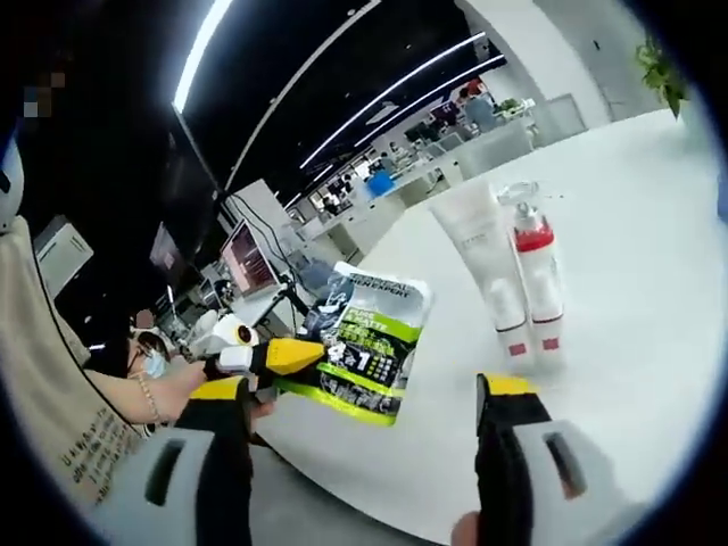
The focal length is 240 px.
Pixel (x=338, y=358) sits 177 mm from the camera.
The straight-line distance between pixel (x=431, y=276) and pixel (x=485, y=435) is 439 mm.
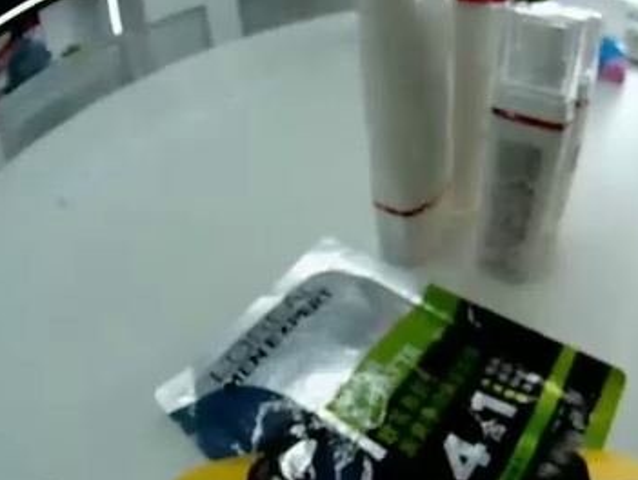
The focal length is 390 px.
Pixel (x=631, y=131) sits 281 mm from the camera.
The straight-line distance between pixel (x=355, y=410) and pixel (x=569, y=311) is 106 mm.
